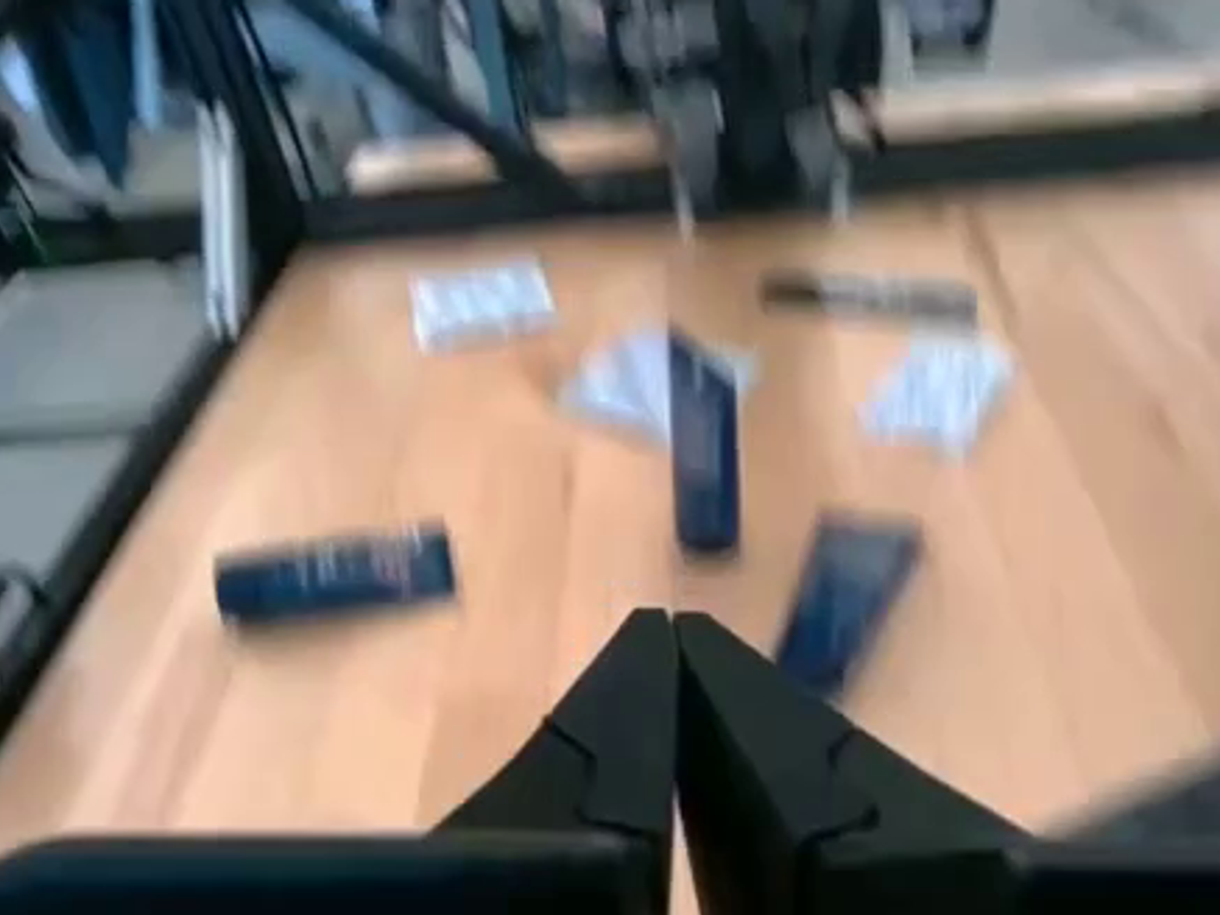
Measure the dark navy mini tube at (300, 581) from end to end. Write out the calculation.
Real size ≈ 10.3 cm
Edges: (216, 594), (450, 559)
Apparent size = √((450 − 216)² + (594 − 559)²) = 237 px
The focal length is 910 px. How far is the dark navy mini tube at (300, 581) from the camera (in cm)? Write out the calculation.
Distance from the camera = focal length × real size ÷ apparent size = 910 × 10.3 ÷ 237 = 39.5 cm
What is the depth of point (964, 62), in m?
0.45
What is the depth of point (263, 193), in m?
0.66
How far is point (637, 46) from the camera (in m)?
0.45
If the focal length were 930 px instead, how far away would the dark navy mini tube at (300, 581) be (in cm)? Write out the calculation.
Distance from the camera = focal length × real size ÷ apparent size = 930 × 10.3 ÷ 237 = 40.4 cm
